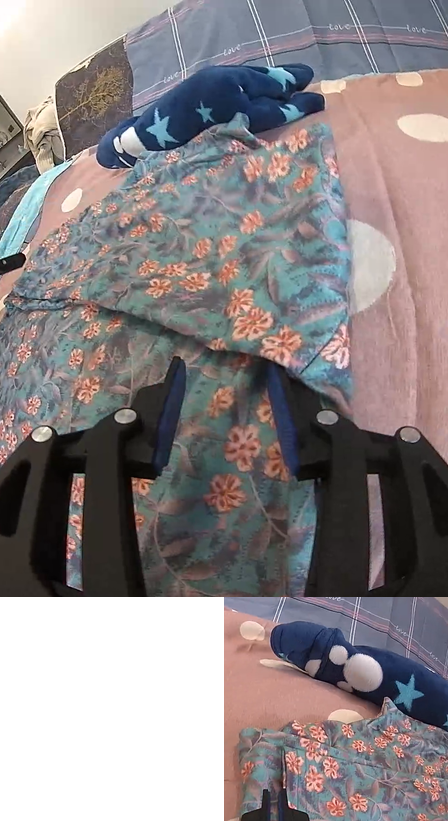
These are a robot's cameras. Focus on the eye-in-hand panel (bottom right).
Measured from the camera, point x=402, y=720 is 301 millimeters away.
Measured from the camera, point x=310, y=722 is 232 millimeters away.
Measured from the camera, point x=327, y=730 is 212 millimeters away.
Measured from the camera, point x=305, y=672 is 340 millimeters away.
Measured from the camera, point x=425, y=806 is 208 millimeters away.
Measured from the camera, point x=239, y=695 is 229 millimeters away.
